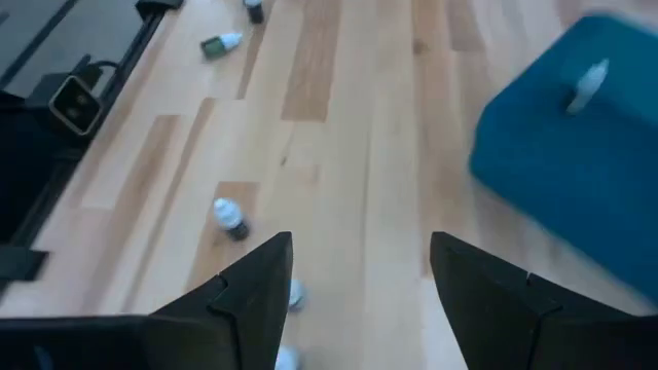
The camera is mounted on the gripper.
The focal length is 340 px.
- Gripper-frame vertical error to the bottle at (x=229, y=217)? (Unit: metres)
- 0.049 metres down
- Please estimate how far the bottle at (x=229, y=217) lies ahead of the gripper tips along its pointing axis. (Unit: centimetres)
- 12.1 centimetres
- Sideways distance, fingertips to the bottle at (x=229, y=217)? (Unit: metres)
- 0.083 metres to the left
